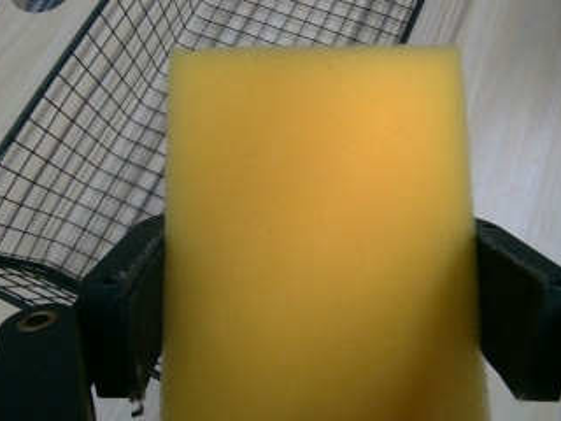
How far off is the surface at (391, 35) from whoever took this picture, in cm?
26.9

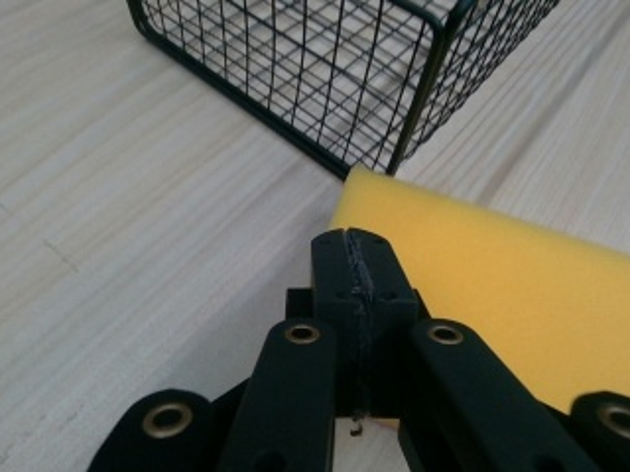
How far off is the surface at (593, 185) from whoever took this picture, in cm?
18.2

